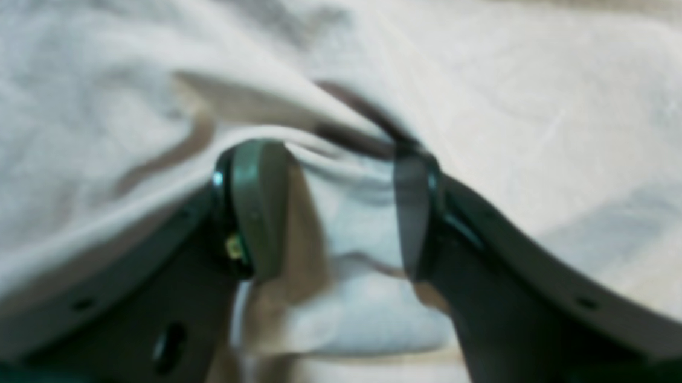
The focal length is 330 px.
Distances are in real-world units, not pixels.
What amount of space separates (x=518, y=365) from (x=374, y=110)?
8.1 cm

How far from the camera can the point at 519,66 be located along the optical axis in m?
0.129

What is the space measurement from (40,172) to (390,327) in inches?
4.97

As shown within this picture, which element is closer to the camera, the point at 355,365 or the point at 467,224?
the point at 467,224

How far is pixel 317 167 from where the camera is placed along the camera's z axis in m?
0.111

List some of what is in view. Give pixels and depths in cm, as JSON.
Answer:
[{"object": "t-shirt", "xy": [496, 63], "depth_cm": 12.8}]

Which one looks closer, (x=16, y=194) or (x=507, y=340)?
(x=507, y=340)

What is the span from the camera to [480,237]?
0.073 meters

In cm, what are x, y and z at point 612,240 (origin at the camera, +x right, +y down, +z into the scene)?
(10.0, 1.8, 12.1)

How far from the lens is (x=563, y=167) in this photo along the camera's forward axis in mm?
126

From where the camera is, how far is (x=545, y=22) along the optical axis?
13.0 cm

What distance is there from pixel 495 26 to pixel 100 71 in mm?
145

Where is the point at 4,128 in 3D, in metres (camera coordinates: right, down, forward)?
(-0.112, -0.021, 0.108)

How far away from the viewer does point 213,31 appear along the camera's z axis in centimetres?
11.0

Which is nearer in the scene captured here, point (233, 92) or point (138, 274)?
point (138, 274)

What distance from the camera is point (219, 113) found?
112 mm

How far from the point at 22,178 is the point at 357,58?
11.7 cm

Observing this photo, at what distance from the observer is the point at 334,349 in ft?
0.360
